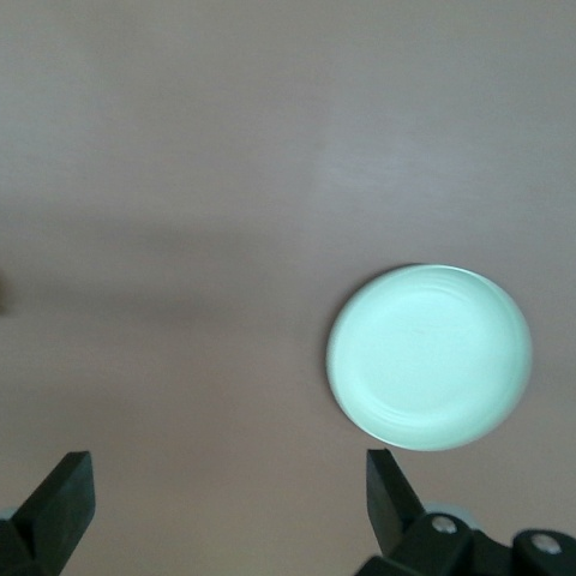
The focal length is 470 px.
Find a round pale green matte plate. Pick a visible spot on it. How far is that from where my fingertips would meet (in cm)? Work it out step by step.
Where the fingertips would meet: pixel (230, 458), depth ≈ 16.4 cm
Round pale green matte plate: pixel (430, 348), depth ≈ 54.9 cm
Ahead = object depth - fingertip depth = 54.9 - 16.4 = 38.5 cm
Right of the fingertips ≈ 21.1 cm
Down from the fingertips ≈ 1.0 cm
Straight-line distance = √(ahead² + right² + down²) = √(38.5² + 21.1² + 1.0²) = 43.9 cm
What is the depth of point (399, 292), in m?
0.54
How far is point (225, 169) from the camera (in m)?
0.53
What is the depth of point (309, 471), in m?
0.59
